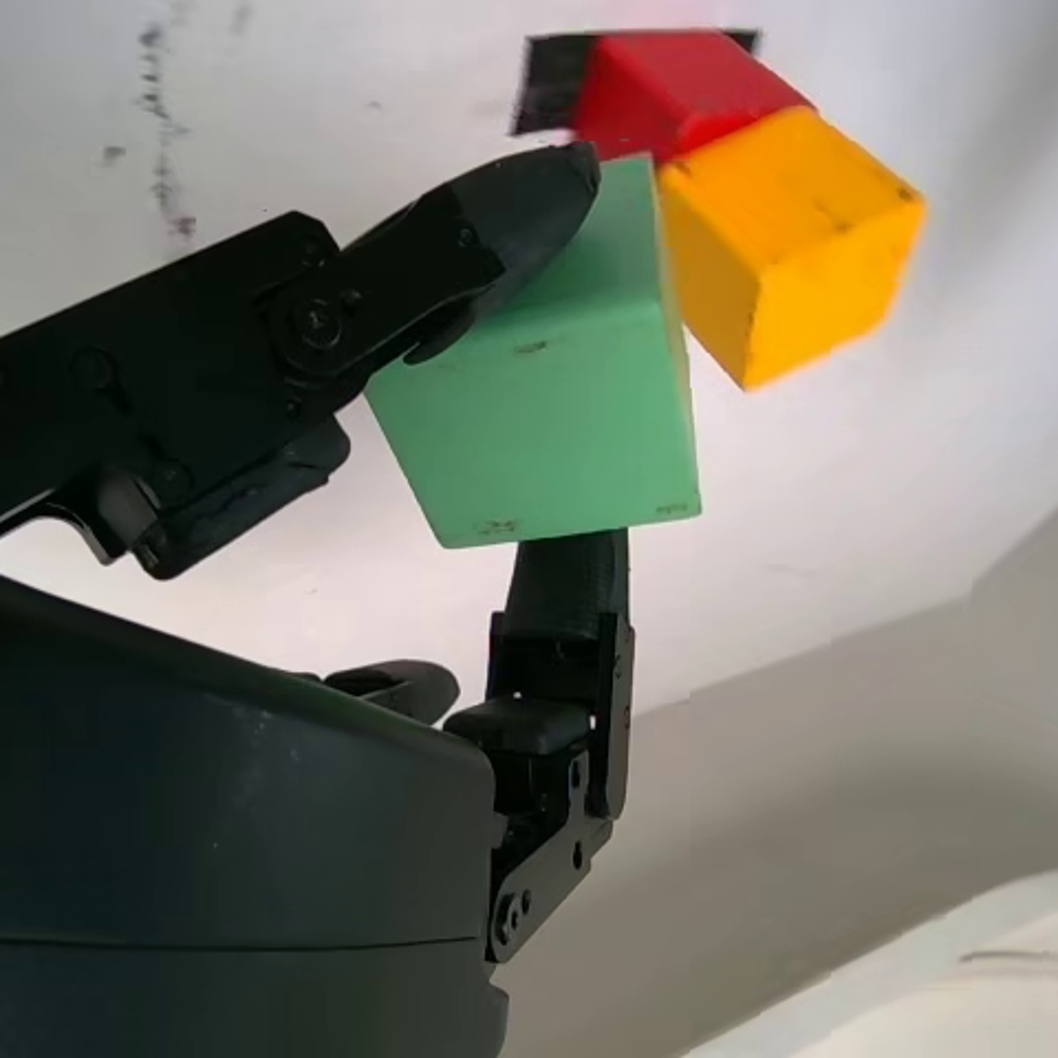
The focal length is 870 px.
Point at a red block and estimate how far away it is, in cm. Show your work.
Position in the image: (664, 93)
Opposite edges: (580, 96), (803, 96)
Span in pixels = 803 − 580 = 223 px
Actual span ≈ 6.3 cm
Distance = focal length × actual span ÷ span in pixels = 870 × 6.3 ÷ 223 = 24.6 cm
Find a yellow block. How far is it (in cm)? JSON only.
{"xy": [792, 230], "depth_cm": 21.2}
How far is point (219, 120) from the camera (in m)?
0.228
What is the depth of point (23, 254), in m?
0.238
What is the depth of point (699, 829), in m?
1.014
